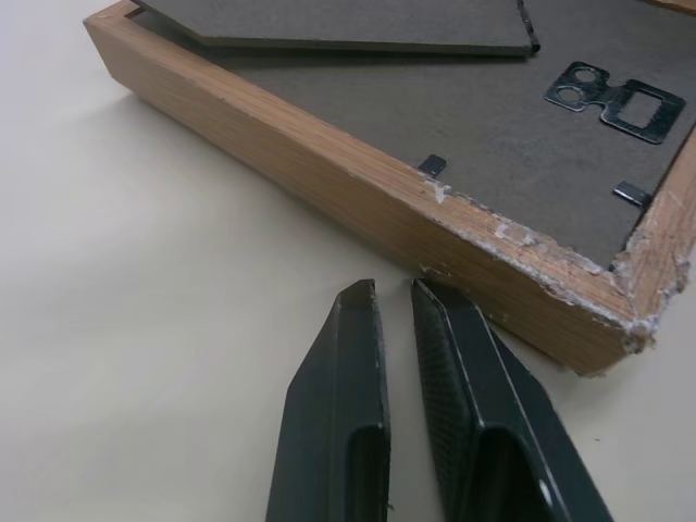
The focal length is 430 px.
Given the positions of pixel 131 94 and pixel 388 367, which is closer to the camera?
pixel 388 367

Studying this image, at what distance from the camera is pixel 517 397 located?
2.41 inches

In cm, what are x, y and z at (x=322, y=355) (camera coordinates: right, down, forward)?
(-0.4, 1.5, 7.0)

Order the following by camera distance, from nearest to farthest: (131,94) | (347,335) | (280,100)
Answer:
(347,335), (280,100), (131,94)

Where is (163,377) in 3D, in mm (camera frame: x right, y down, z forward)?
(-41, 26, 95)

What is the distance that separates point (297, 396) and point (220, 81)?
83 millimetres

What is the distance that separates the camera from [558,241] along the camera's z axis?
8.7 cm

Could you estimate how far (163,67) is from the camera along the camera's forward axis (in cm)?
11.3

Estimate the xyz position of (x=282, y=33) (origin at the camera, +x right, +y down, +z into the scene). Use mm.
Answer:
(-17, -61, 112)

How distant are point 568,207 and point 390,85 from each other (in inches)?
2.22

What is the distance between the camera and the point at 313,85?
116mm

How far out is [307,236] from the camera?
114 millimetres

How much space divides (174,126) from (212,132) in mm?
31

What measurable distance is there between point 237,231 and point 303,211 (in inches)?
0.74

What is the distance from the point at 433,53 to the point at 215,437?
0.12 metres

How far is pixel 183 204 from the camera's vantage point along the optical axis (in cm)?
12.2

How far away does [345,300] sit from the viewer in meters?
0.08

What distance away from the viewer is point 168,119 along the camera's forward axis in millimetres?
142

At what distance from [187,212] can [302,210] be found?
0.107 ft

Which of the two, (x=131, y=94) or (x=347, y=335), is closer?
(x=347, y=335)

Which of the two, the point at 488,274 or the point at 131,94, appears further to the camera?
the point at 131,94

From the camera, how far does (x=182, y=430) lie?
8.8cm

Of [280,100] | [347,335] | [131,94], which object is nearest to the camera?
[347,335]
